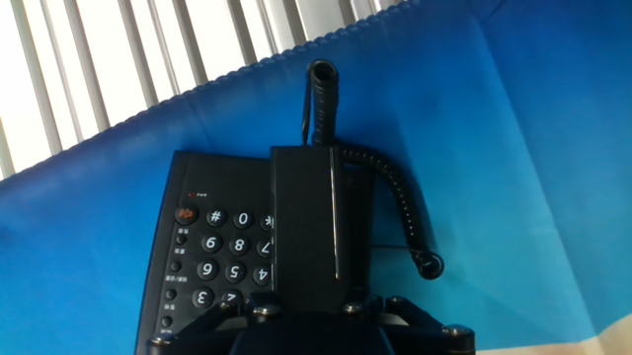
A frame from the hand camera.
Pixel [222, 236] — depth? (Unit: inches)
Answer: About 11.6 inches.
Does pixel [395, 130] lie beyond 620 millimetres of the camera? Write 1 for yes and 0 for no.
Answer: 0
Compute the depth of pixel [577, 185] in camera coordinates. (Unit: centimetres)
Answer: Roughly 32.3 centimetres from the viewpoint.
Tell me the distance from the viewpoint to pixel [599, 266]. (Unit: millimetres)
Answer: Estimated at 322 millimetres.
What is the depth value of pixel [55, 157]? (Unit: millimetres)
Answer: Pixel [55, 157] sits about 329 millimetres away.
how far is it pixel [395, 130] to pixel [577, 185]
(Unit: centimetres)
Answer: About 13.6 centimetres apart.
